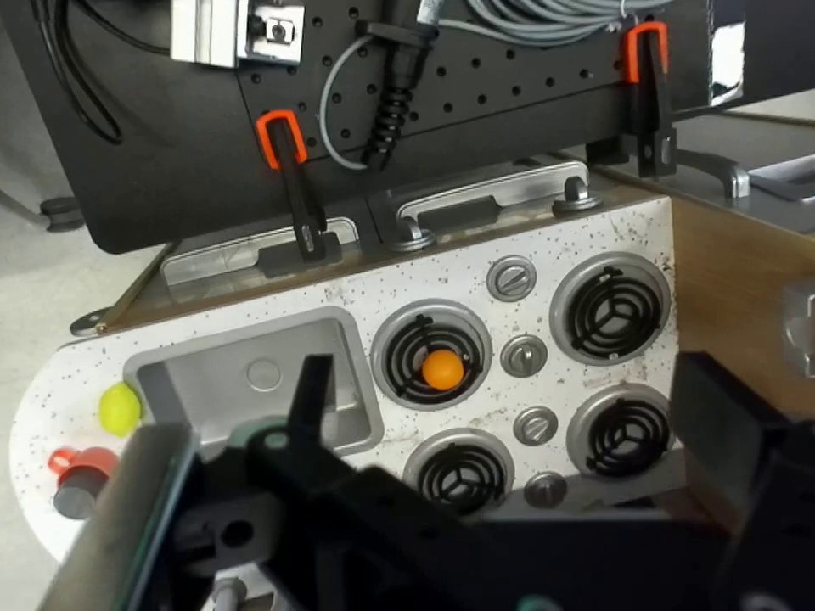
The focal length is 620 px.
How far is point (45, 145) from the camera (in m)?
1.103
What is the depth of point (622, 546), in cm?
9.1
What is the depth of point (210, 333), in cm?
64.8
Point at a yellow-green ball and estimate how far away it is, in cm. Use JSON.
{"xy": [119, 404], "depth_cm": 63.2}
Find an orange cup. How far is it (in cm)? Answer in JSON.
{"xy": [97, 456], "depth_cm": 67.0}
